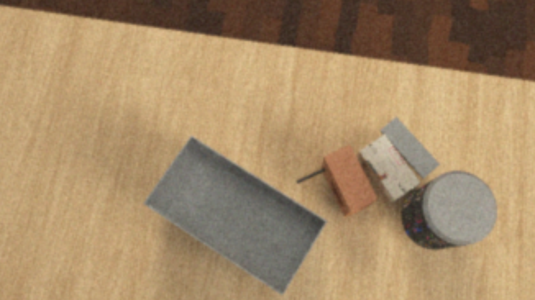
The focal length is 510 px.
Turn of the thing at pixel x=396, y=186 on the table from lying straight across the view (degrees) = 57
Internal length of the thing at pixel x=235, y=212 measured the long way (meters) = 0.166
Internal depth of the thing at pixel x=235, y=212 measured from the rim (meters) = 0.088
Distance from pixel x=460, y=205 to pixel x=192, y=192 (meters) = 0.305
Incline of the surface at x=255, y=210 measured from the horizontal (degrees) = 0
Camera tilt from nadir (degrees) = 14
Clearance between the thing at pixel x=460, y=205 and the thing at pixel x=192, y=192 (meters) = 0.094
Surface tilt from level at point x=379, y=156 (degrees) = 0
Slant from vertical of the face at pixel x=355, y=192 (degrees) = 89
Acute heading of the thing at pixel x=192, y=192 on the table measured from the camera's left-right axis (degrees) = 33
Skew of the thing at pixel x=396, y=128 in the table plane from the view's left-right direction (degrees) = 51
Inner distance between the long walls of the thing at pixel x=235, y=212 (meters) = 0.083
